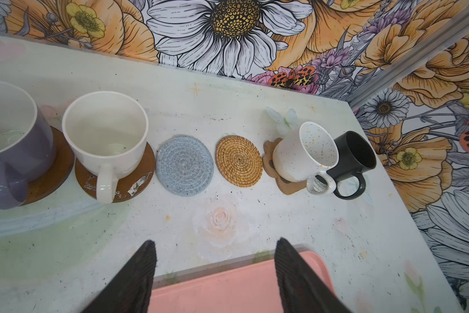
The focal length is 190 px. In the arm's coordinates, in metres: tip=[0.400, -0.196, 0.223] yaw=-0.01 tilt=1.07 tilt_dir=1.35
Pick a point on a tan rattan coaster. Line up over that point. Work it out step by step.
Tan rattan coaster: pixel (239, 161)
Spot straight below the gripper: (160, 266)
Error right in the picture ~ 0.128 m
Error up in the picture ~ 0.169 m
Picture right, in the arm's axes = (cos(yaw), sin(yaw)) = (cos(-0.01), sin(-0.01)) = (1.000, -0.010)
Picture up, in the arm's axes = (-sin(yaw), cos(yaw)) = (0.010, 1.000)
Move = error right * picture right + error up * picture up = 0.128 * (1.000, -0.010) + 0.169 * (0.010, 1.000) = (0.130, 0.168) m
Goal = tip + move = (0.400, -0.196) + (0.130, 0.168) = (0.530, -0.028) m
Length of the move = sqrt(0.130**2 + 0.168**2) = 0.212 m
Lined up before the move (within 0.02 m)? 0.212 >= 0.02, so no
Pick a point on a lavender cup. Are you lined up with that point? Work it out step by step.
Lavender cup: pixel (13, 124)
Spot straight below the gripper: (160, 266)
Error right in the picture ~ -0.212 m
Error up in the picture ~ 0.146 m
Picture right, in the arm's axes = (cos(yaw), sin(yaw)) = (cos(-0.01), sin(-0.01)) = (1.000, -0.010)
Picture up, in the arm's axes = (-sin(yaw), cos(yaw)) = (0.010, 1.000)
Move = error right * picture right + error up * picture up = -0.212 * (1.000, -0.010) + 0.146 * (0.010, 1.000) = (-0.211, 0.148) m
Goal = tip + move = (0.400, -0.196) + (-0.211, 0.148) = (0.189, -0.048) m
Length of the move = sqrt((-0.211)**2 + 0.148**2) = 0.258 m
Lined up (within 0.02 m)? 0.258 >= 0.02, so no
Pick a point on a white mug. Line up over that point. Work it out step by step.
White mug: pixel (305, 153)
Spot straight below the gripper: (160, 266)
Error right in the picture ~ 0.207 m
Error up in the picture ~ 0.152 m
Picture right, in the arm's axes = (cos(yaw), sin(yaw)) = (cos(-0.01), sin(-0.01)) = (1.000, -0.010)
Picture up, in the arm's axes = (-sin(yaw), cos(yaw)) = (0.010, 1.000)
Move = error right * picture right + error up * picture up = 0.207 * (1.000, -0.010) + 0.152 * (0.010, 1.000) = (0.209, 0.150) m
Goal = tip + move = (0.400, -0.196) + (0.209, 0.150) = (0.609, -0.046) m
Length of the move = sqrt(0.209**2 + 0.150**2) = 0.257 m
Lined up before the move (within 0.02 m)? 0.257 >= 0.02, so no
